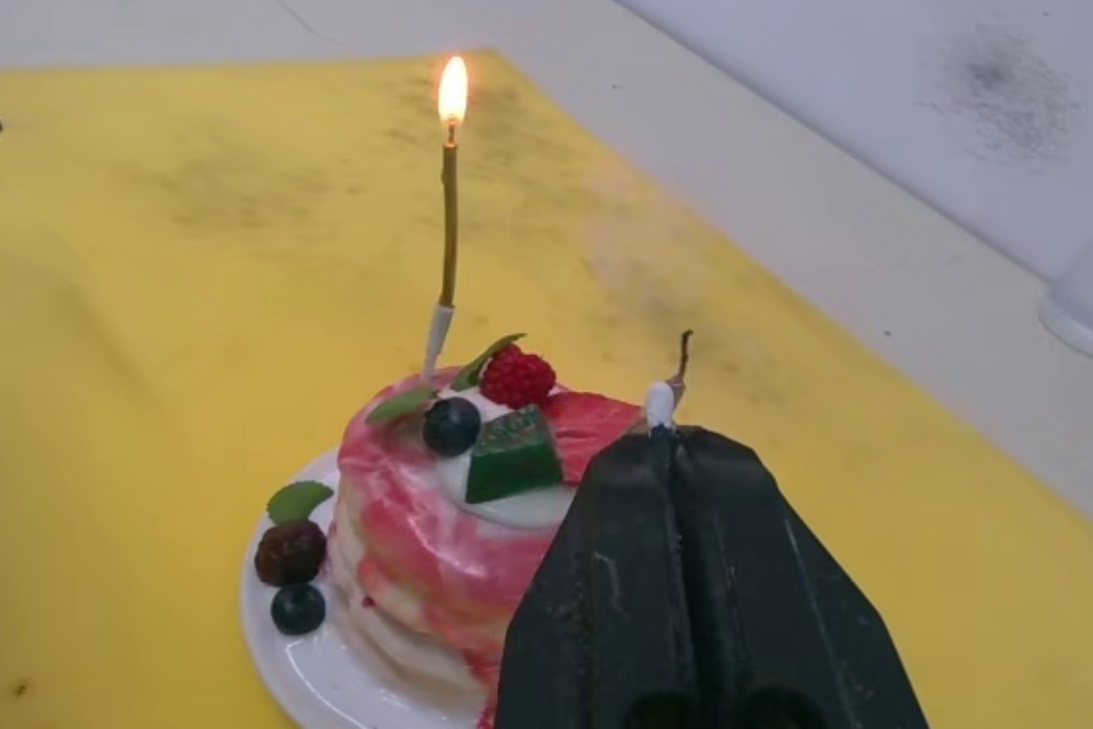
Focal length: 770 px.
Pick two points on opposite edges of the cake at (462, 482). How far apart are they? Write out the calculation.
Real span ≈ 8.9 cm
Endpoints: (373, 654), (529, 355)
Span in pixels = √((529 - 373)² + (654 - 355)²) = 337 px
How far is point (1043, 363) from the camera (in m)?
0.498
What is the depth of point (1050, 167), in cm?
58.6
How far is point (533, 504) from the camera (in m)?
0.180
